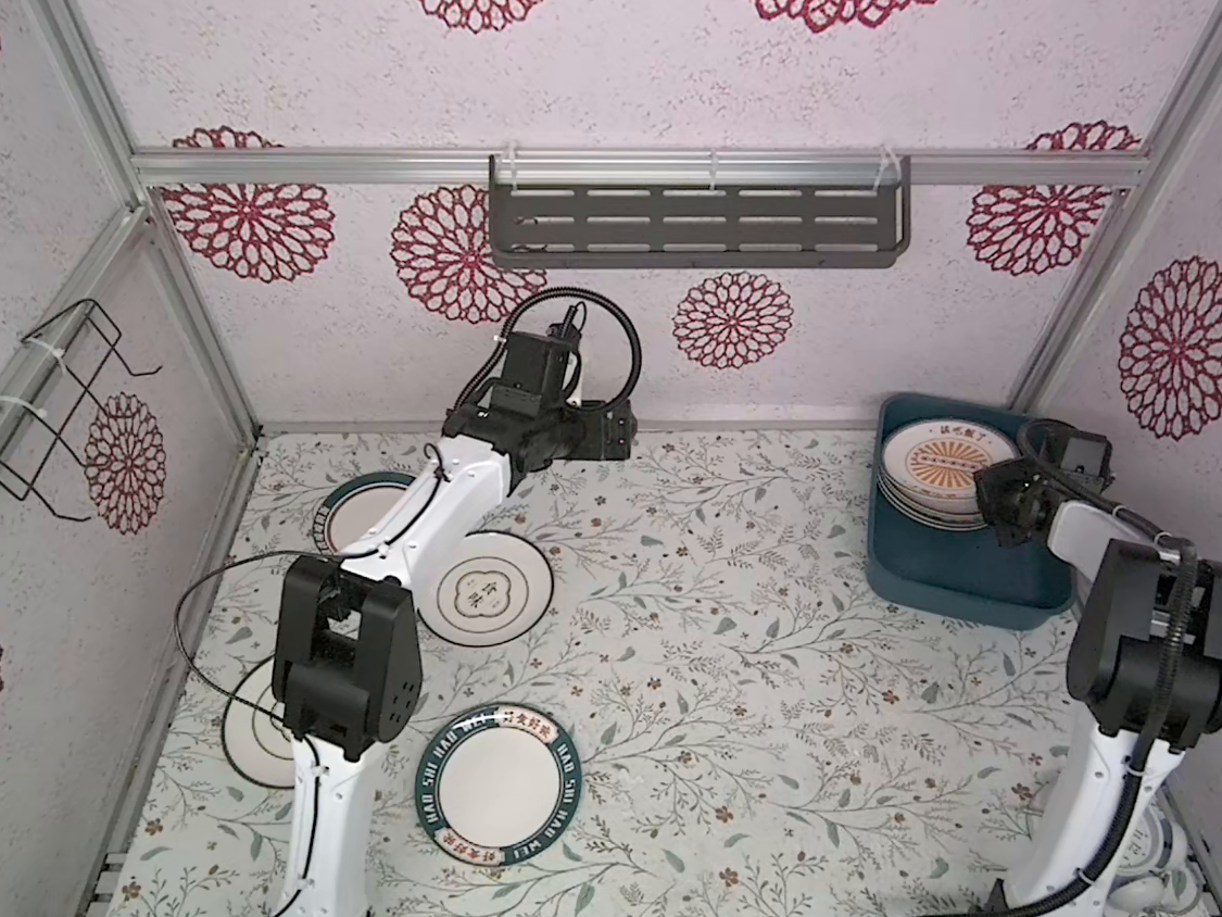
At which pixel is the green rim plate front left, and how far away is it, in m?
(496, 807), 0.868 m
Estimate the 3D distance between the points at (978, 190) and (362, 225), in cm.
77.5
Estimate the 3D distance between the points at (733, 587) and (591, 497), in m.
0.246
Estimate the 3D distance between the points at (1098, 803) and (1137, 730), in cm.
6.4
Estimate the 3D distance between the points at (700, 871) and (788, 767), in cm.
15.5
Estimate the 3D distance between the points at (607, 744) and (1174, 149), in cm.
94.0
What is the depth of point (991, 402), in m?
1.247
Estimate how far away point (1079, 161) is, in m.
0.966
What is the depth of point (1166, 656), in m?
0.526
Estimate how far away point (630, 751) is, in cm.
91.9
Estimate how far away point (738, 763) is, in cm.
90.6
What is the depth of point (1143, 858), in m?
0.800
